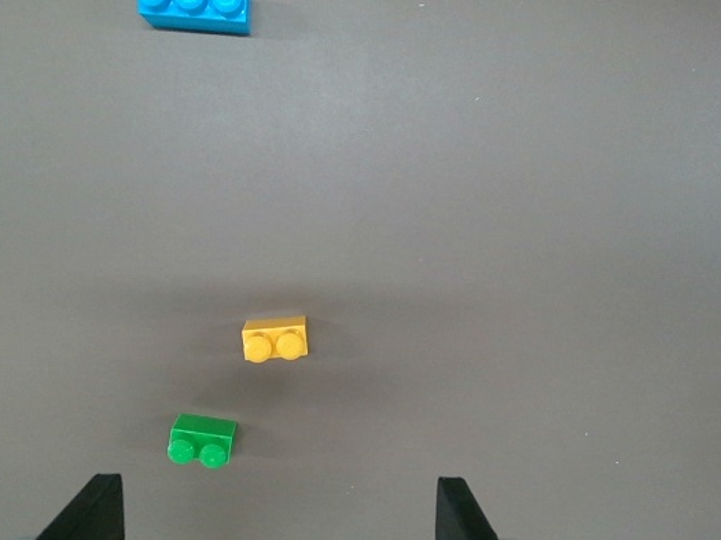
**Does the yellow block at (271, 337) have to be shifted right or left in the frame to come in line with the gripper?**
right

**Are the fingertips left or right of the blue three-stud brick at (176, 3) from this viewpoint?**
right

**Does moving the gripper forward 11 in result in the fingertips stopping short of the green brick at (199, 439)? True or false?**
True

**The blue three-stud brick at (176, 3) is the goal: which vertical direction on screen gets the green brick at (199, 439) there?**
up

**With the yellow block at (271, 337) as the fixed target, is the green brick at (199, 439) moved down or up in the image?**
up

